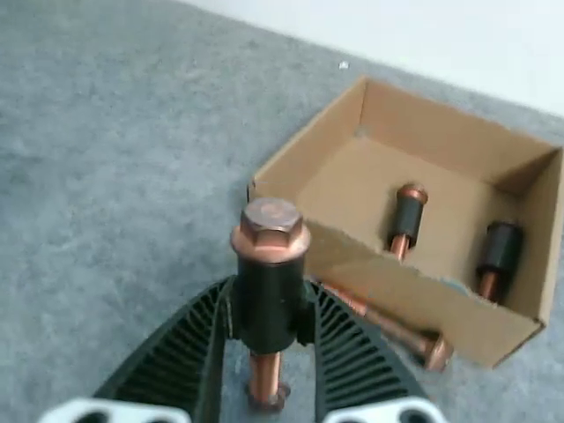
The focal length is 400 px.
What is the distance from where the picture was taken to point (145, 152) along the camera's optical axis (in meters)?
0.301

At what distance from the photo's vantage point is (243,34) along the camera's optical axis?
464 millimetres

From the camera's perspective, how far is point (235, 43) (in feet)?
1.467

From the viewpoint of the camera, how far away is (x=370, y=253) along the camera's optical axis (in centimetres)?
19.2

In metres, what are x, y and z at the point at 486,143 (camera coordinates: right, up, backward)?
(0.142, 0.050, -0.291)

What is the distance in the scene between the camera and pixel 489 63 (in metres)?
0.401

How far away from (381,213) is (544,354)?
0.123 meters

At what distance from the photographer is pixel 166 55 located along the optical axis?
41.3cm

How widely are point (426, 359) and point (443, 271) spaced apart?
0.220ft

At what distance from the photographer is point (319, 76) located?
0.413 metres

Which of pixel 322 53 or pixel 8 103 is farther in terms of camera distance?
pixel 322 53

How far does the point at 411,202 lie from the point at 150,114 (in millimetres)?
225

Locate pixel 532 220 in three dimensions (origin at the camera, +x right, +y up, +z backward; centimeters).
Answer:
(15.0, -0.6, -25.0)

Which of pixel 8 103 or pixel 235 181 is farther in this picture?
pixel 8 103

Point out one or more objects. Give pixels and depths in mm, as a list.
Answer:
- sleeved bolt (270,233): 100 mm

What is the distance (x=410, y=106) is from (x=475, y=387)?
19.7 centimetres

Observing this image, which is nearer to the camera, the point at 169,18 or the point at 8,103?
the point at 8,103

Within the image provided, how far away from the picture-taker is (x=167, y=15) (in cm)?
48.3
